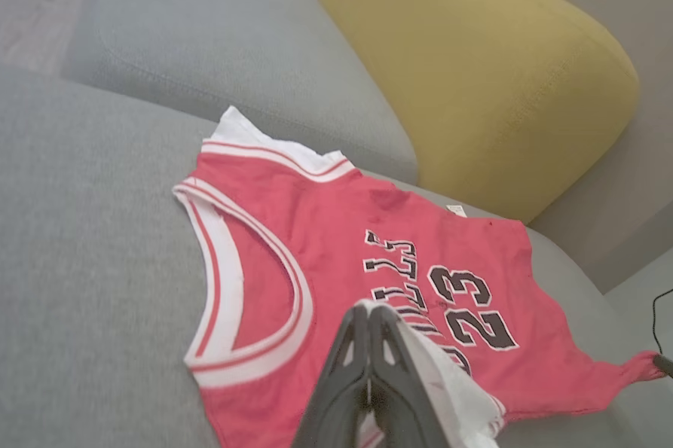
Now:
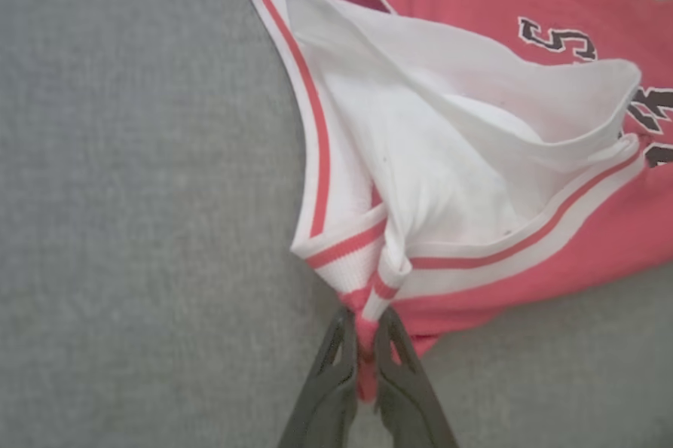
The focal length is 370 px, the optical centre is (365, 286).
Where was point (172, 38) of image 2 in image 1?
[123, 371]
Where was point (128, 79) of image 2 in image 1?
[84, 411]
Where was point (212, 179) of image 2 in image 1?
out of view
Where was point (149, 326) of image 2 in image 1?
out of view
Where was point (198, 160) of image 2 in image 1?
out of view
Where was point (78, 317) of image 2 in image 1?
out of view
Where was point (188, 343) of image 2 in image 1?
out of view
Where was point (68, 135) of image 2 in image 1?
out of view
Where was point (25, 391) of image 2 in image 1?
out of view
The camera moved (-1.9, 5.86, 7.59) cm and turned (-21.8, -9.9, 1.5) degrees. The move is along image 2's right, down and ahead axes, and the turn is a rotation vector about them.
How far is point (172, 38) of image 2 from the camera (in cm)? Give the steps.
In image 1: (123, 371)
Lens distortion: too large to triangulate
Estimated depth: about 12.6 cm
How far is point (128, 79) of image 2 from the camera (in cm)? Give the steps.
In image 1: (84, 411)
Lens distortion: too large to triangulate
Estimated depth: about 11.6 cm
